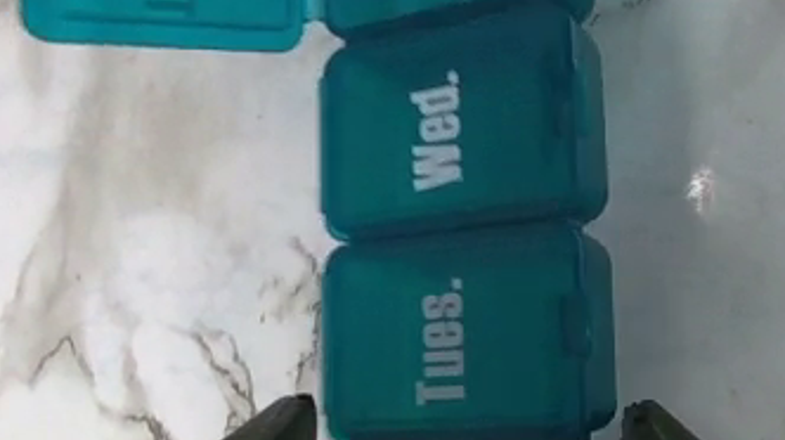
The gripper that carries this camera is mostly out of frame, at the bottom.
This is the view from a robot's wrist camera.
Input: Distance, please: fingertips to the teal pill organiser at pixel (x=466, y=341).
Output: around 25 millimeters
